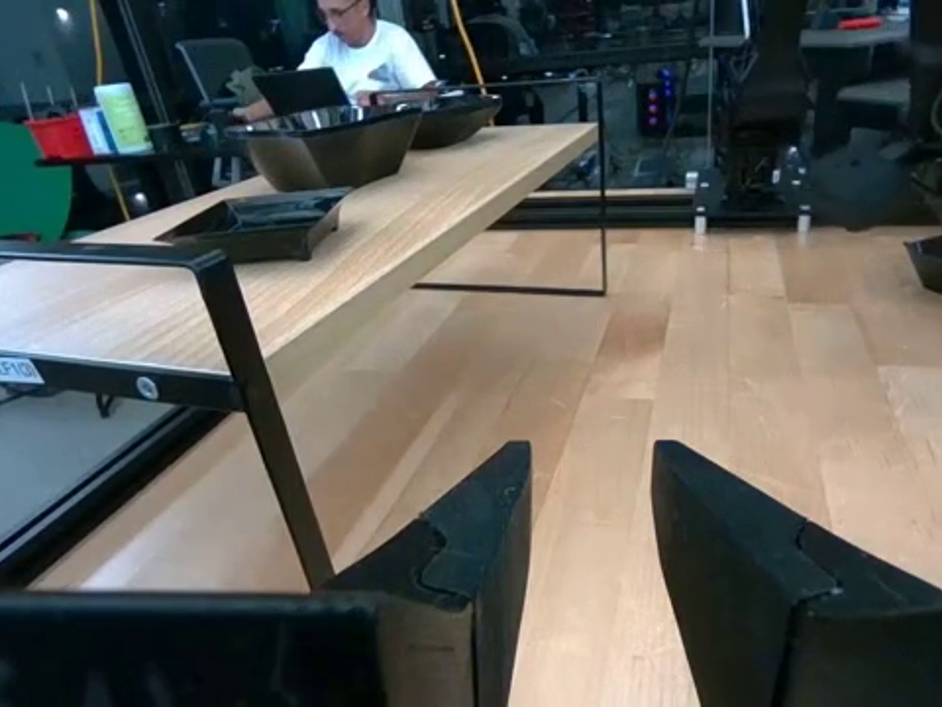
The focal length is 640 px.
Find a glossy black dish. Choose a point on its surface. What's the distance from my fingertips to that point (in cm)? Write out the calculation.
Where the fingertips would meet: pixel (597, 470), depth ≈ 11.0 cm
Glossy black dish: pixel (271, 226), depth ≈ 25.5 cm
Forward = object depth - fingertip depth = 25.5 - 11.0 = 14.5 cm
Right of the fingertips ≈ -11.7 cm
Down from the fingertips ≈ -7.2 cm
Total distance = √(forward² + right² + down²) = √(14.5² + (-11.7)² + (-7.2)²) = 20.0 cm
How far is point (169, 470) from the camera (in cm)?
39.0
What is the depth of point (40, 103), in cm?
346.9
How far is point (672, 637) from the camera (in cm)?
25.0
